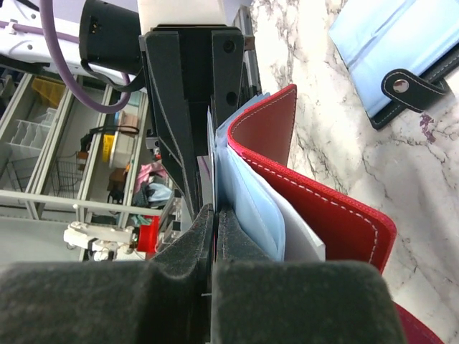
Input: How far do I need to slide sideways to line up with the red card holder seen at 356,232, in centimetres? Answer in a sentence.
Output: To line the gripper up with the red card holder seen at 356,232, it needs to move 4.2 centimetres to the right.
